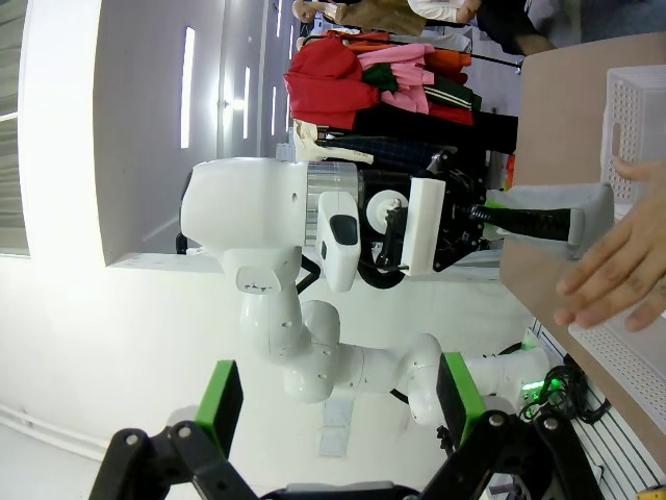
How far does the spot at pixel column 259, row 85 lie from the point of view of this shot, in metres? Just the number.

5.3

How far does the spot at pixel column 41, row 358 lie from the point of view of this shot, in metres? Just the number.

2.0

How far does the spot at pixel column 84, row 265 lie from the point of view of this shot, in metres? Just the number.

1.8

